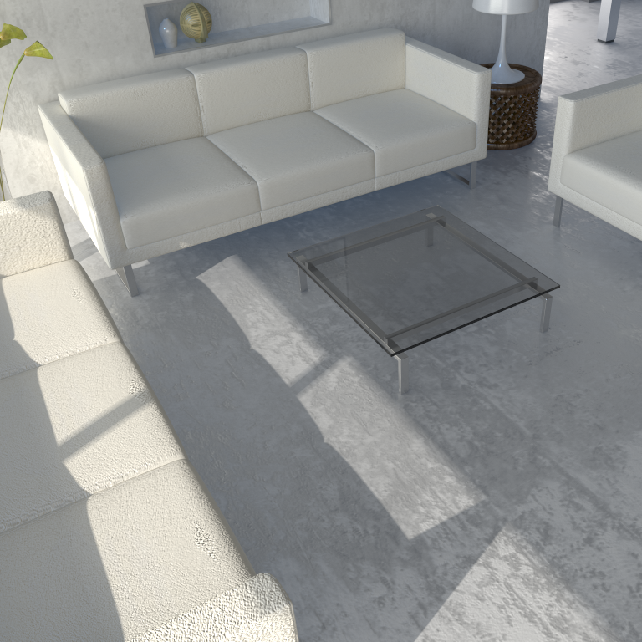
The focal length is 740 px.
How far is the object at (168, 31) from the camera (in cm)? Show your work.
Endpoints: (163, 19), (174, 47)
Actual size: about 14.6 cm
Apparent size = sqrt((174 - 163)^2 + (47 - 19)^2) = 30 px
Depth = focal length * actual size / apparent size = 740 * 14.6 / 30 = 360.1 cm
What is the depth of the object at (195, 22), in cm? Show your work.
Endpoints: (195, 2), (195, 41)
Actual size: about 18.4 cm
Apparent size = 41 - 2 = 39 px
Depth = focal length * actual size / apparent size = 740 * 18.4 / 39 = 349.1 cm
